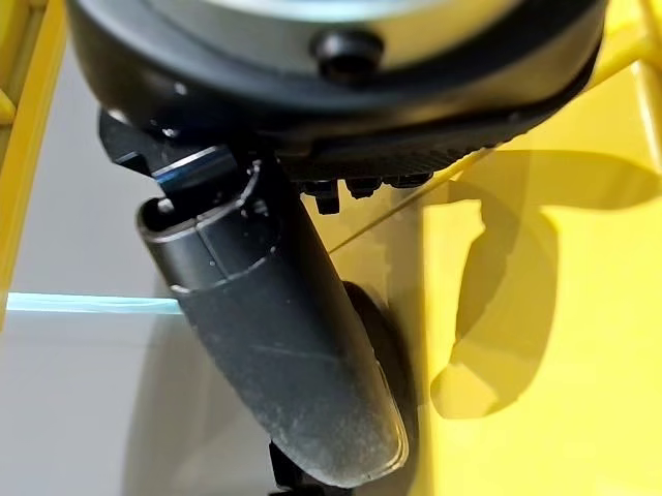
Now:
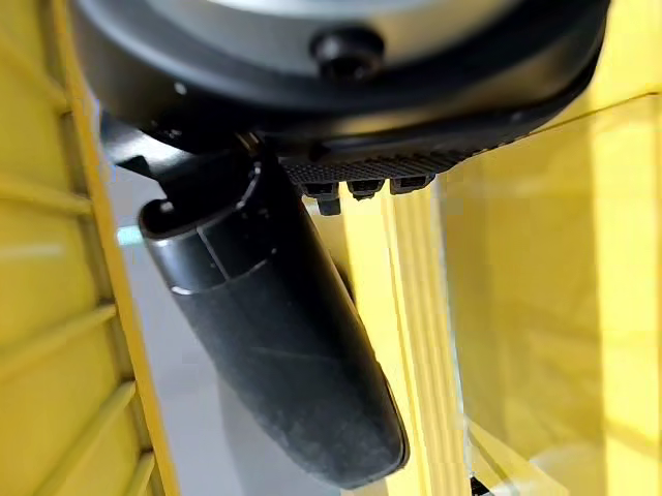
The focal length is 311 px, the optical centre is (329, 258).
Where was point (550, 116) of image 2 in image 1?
on the gripper
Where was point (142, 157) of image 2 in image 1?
on the gripper
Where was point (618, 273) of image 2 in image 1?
out of view
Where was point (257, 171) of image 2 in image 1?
on the gripper
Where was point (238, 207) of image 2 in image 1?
on the gripper
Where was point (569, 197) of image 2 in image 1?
out of view
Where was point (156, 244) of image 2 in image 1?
on the gripper
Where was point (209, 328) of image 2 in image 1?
on the gripper
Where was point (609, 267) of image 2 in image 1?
out of view
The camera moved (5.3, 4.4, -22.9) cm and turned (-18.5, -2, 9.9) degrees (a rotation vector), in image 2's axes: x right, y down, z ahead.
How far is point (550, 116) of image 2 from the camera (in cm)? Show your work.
Same point in image 1: it moves with the camera, so can't triangulate
Depth by eye ≈ 5.8 cm
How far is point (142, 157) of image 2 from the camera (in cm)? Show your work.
Same point in image 1: it moves with the camera, so can't triangulate
Depth by eye ≈ 5.4 cm
